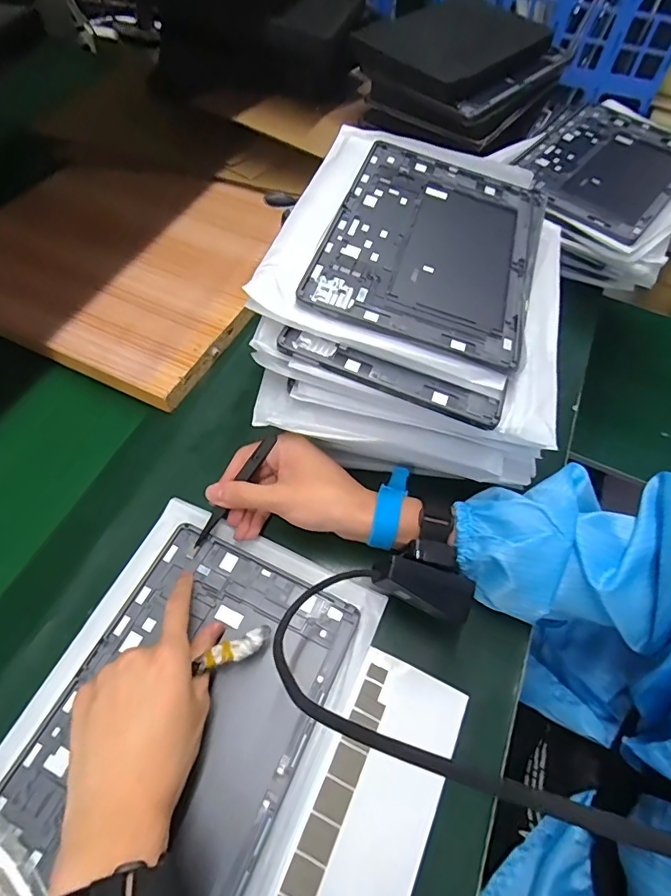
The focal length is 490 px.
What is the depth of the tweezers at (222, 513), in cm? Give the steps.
Opposite edges: (276, 434), (195, 550)
True size parallel to the image plane ~ 11.6 cm
Apparent size = sqrt((276 - 195)**2 + (550 - 434)**2) = 141 px
Distance from the camera = focal length * true size / apparent size = 490 * 11.6 / 141 = 40.3 cm
